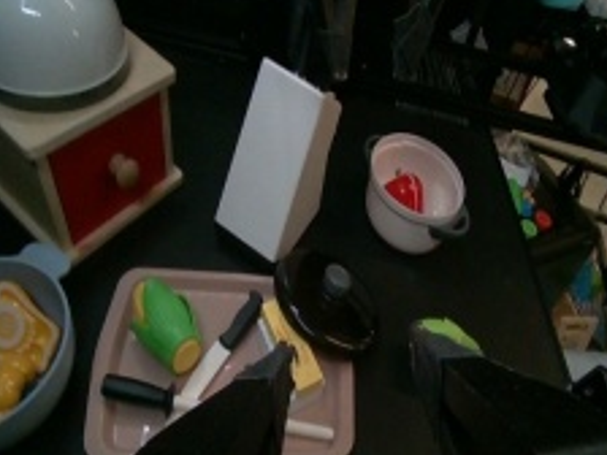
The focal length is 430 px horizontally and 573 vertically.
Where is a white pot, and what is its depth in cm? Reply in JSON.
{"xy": [399, 228], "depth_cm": 46.7}
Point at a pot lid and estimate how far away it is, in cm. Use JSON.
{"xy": [323, 299], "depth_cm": 38.0}
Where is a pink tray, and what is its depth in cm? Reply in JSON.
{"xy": [115, 431], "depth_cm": 31.5}
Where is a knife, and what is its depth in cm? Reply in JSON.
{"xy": [218, 356], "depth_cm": 35.5}
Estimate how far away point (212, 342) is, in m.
0.37
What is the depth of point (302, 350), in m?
0.36
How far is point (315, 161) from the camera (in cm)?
41.9
